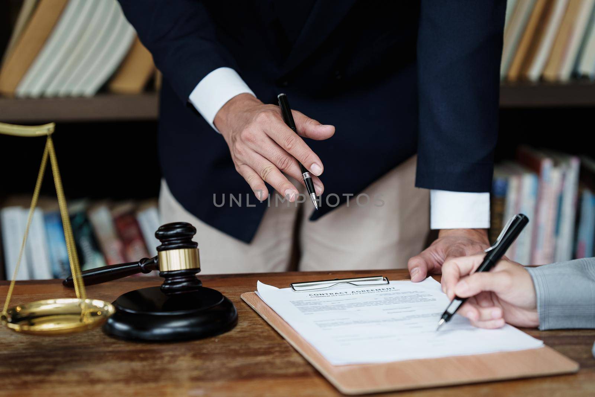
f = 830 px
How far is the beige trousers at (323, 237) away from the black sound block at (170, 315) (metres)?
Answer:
~0.61 m
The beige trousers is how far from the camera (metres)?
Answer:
The camera is 1.37 m from the beige trousers.
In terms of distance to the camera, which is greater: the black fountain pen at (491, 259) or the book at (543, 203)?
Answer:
It's the book.
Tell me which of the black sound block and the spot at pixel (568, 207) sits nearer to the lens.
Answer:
Pretty sure it's the black sound block.
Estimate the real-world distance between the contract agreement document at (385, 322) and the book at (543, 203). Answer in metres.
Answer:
Roughly 0.96 m.
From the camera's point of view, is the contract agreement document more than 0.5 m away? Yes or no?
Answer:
yes
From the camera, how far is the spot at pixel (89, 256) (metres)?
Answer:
Depth: 1.64 m.
